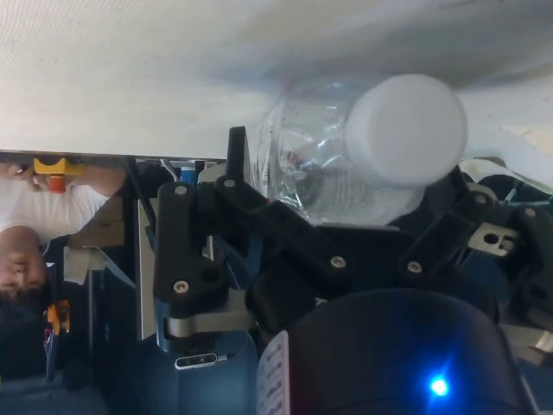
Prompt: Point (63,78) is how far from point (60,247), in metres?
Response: 3.219 metres

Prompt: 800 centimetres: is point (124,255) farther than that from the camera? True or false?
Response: false

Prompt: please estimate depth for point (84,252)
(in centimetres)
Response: 329.5 centimetres

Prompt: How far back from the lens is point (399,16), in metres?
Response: 0.161 metres

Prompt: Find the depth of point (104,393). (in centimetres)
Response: 413.9 centimetres

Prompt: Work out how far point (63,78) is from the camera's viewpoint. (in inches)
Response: 9.7 inches

